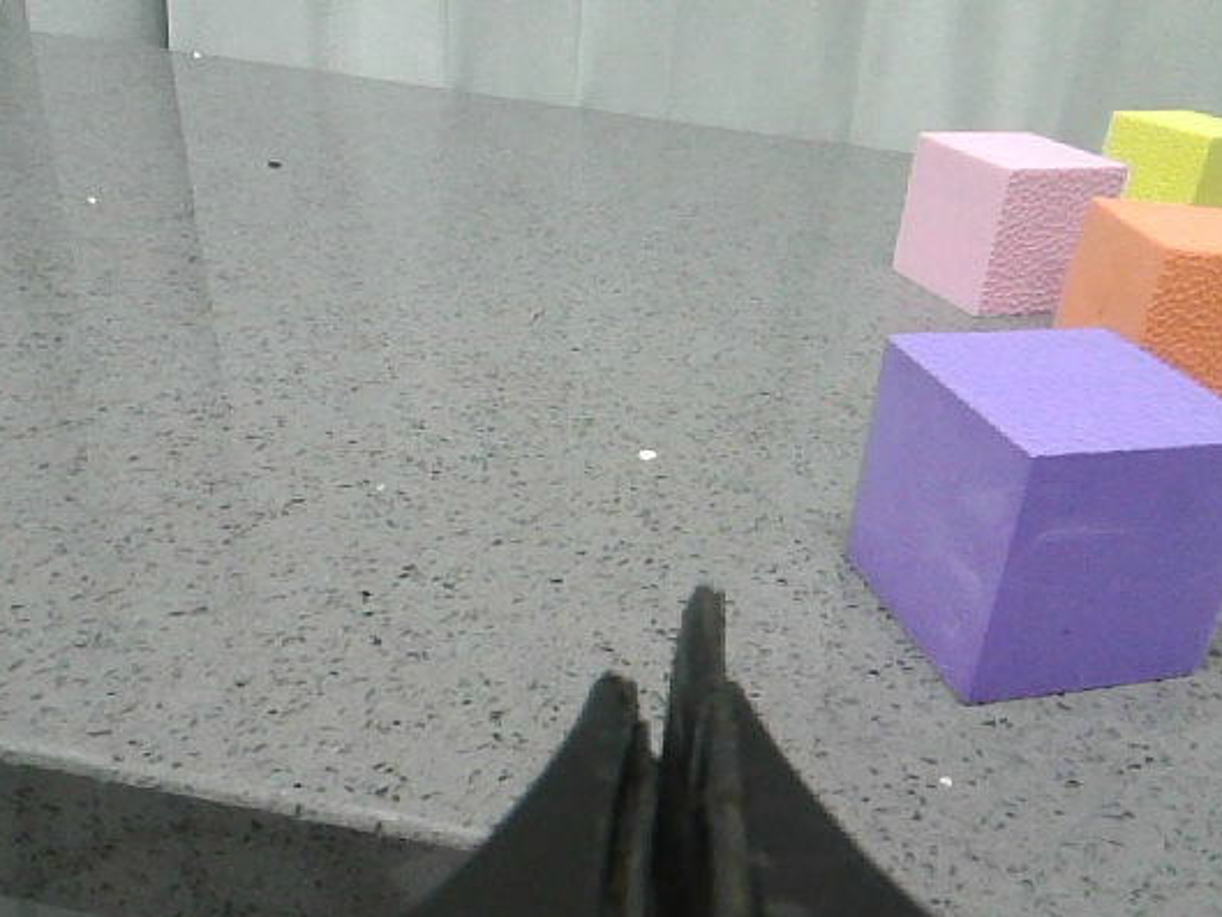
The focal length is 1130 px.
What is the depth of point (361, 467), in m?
0.301
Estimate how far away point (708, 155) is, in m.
0.679
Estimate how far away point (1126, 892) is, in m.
0.196
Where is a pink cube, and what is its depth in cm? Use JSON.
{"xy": [996, 197], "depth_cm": 44.1}
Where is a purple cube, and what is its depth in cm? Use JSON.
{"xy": [1059, 495], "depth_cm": 21.7}
